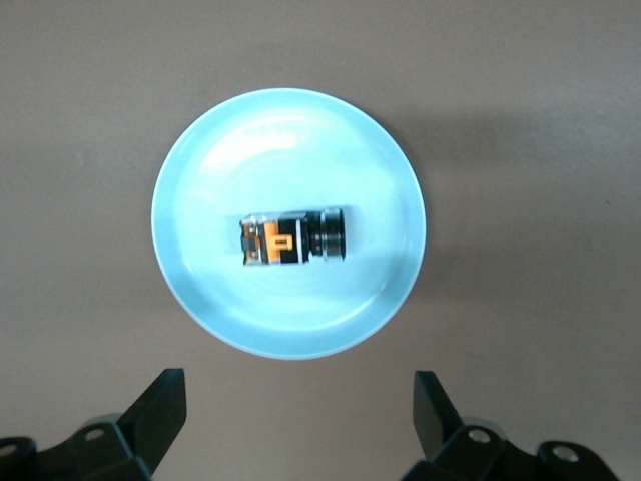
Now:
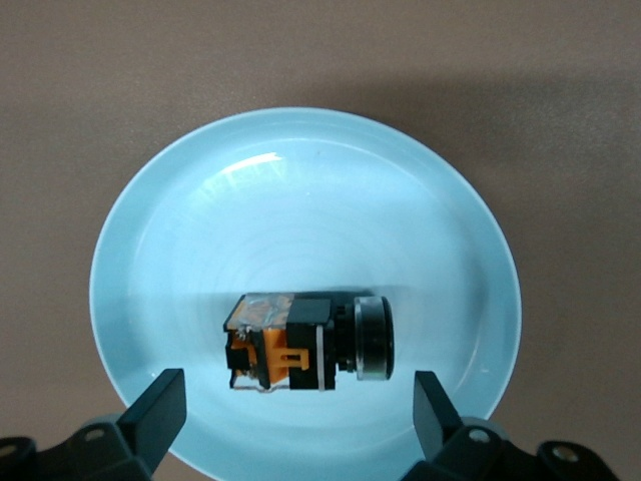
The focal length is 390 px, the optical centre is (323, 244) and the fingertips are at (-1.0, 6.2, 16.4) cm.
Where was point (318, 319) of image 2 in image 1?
[298, 217]
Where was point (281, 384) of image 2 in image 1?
[276, 260]
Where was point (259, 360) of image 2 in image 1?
[262, 245]
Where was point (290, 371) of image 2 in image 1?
[281, 252]
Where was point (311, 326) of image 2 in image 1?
[293, 220]
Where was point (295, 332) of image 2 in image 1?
[284, 224]
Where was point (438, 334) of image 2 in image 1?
[378, 238]
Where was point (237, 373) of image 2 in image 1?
[248, 254]
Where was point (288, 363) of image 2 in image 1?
[280, 246]
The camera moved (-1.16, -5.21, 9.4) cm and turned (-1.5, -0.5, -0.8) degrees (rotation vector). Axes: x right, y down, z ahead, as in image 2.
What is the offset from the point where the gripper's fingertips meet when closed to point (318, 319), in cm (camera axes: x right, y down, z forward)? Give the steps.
Match in image 1: (298, 217)
Lens distortion: small
Corrected for the turn = (298, 217) rotated by (1.5, 0.5, 0.8) degrees = (302, 206)
Disparity in y = 206 − 319 = -113 px
Pixels from centre = 206 − 244 = -38 px
Depth = (focal length × move down − pixels from centre × move ahead) / disparity = (390 × (-5.21) − (-38) × 9.4) / (-113) = (-2031.9 − (-357.2)) / (-113) = -1674.7 / (-113) = 14.8 cm
Right of the camera = (x − centre x) × depth / focal length = (318 − 323) × 14.8 / 390 = -0.2 cm
Down from the camera = (y − centre y) × depth / focal length = (319 − 244) × 14.8 / 390 = 2.8 cm
From the fingertips = (right, down, depth) − fingertips = (-0.2, 2.8, 14.8) − (-1.0, 6.2, 16.4) = (0.8, -3.4, -1.6) cm
Would closing now pinch that exact spot? no
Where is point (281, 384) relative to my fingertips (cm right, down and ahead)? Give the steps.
Match in image 1: (276, 260)
Lens distortion: small
Corrected for the turn = (276, 260) rotated by (1.5, 0.5, 0.8) degrees = (279, 249)
Disparity in y = 249 − 384 = -135 px
Pixels from centre = 249 − 244 = 5 px
Depth = (focal length × move down − pixels from centre × move ahead) / disparity = (390 × (-5.21) − 5 × 9.4) / (-135) = (-2031.9 − 47) / (-135) = -2078.9 / (-135) = 15.4 cm
Right of the camera = (x − centre x) × depth / focal length = (281 − 323) × 15.4 / 390 = -1.7 cm
Down from the camera = (y − centre y) × depth / focal length = (384 − 244) × 15.4 / 390 = 5.5 cm
From the fingertips = (right, down, depth) − fingertips = (-1.7, 5.5, 15.4) − (-1.0, 6.2, 16.4) = (-0.7, -0.7, -1.0) cm
Would closing now pinch that exact spot? yes
